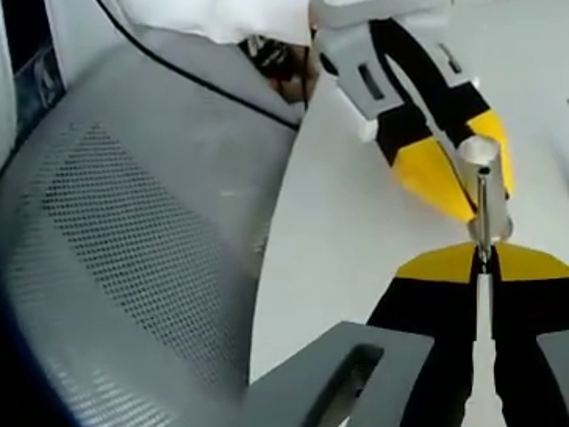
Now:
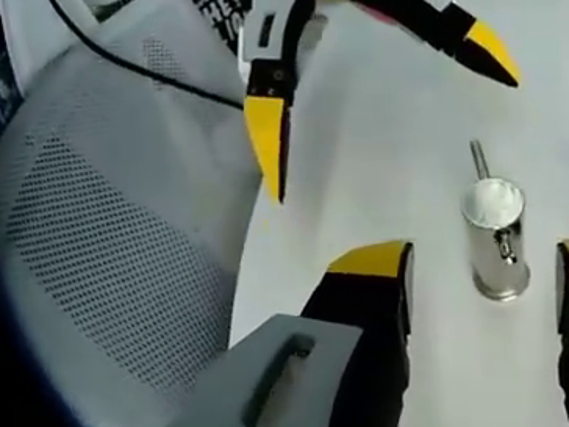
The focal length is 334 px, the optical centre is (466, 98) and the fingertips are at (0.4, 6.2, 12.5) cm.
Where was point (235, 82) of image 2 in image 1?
[261, 91]
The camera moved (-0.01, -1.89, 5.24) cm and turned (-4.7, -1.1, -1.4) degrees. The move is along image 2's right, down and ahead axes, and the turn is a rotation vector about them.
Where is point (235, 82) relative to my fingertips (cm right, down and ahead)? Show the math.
Same point in image 1: (261, 91)
Lens distortion: too large to triangulate
Depth ≈ 23.9 cm
Right of the camera ≈ -20.1 cm
Down from the camera ≈ -1.4 cm
Offset = (right, down, depth) − fingertips = (-20.1, -1.4, 23.9) − (0.4, 6.2, 12.5) = (-20.5, -7.6, 11.4) cm
Between the fingers? no
